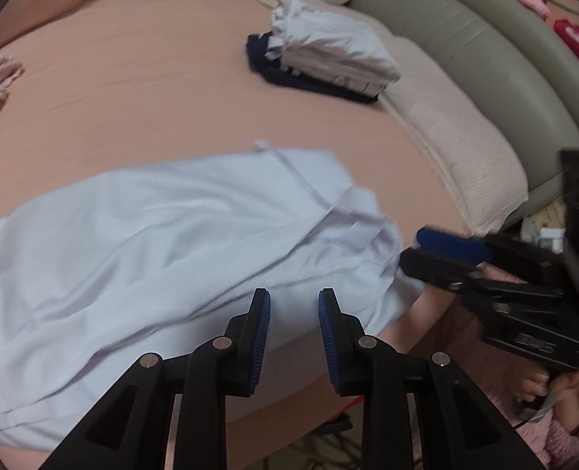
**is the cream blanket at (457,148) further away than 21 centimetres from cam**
yes

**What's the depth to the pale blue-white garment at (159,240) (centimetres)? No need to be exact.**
13 centimetres

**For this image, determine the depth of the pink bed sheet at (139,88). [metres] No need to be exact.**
0.20 metres

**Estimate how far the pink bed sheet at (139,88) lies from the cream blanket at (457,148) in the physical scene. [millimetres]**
471 millimetres

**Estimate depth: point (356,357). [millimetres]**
74 millimetres

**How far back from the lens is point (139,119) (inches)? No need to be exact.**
7 inches

